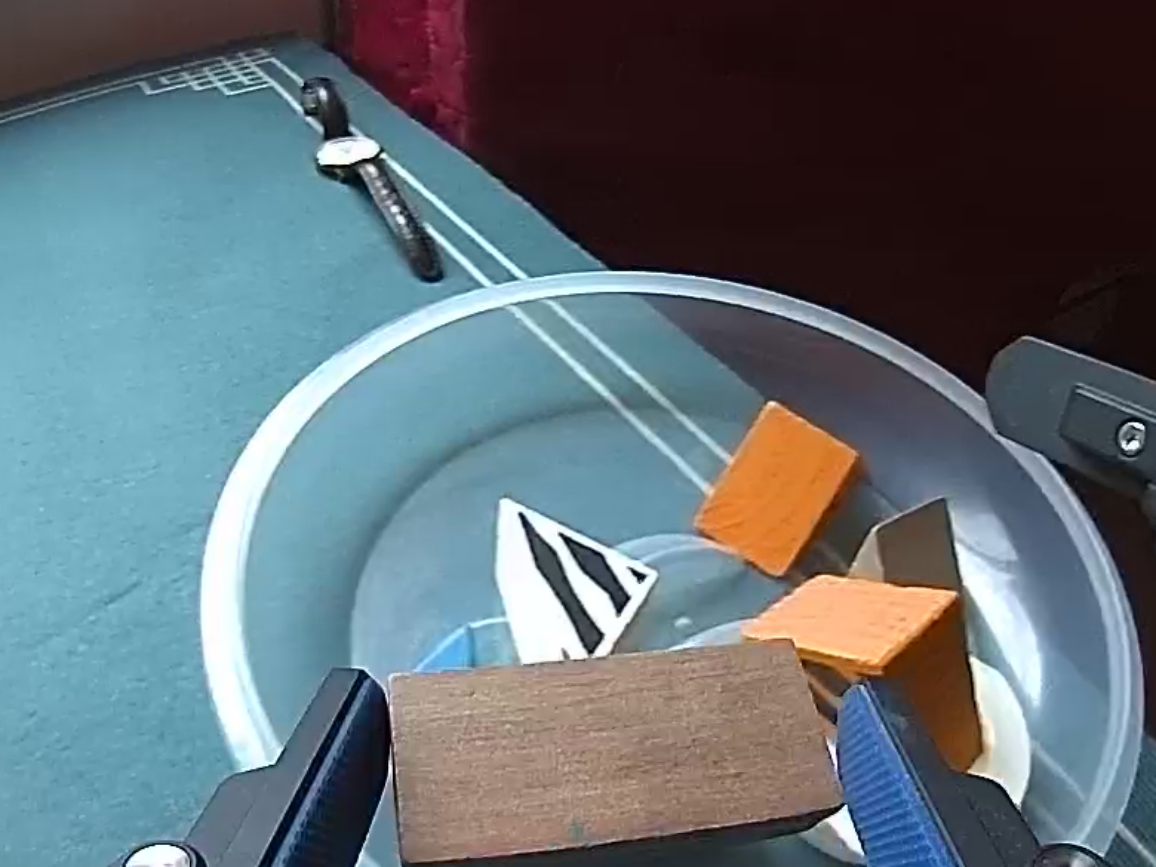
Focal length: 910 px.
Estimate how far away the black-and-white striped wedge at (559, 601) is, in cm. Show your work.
True size: about 3.4 cm
Edge pixels: (493, 569), (627, 634)
Size in the image = sqrt((627 - 493)^2 + (634 - 569)^2) = 149 px
Depth = focal length * true size / size in the image = 910 * 3.4 / 149 = 20.8 cm
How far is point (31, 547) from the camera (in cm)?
22.1
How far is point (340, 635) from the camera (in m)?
0.216
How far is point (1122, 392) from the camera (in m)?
0.128
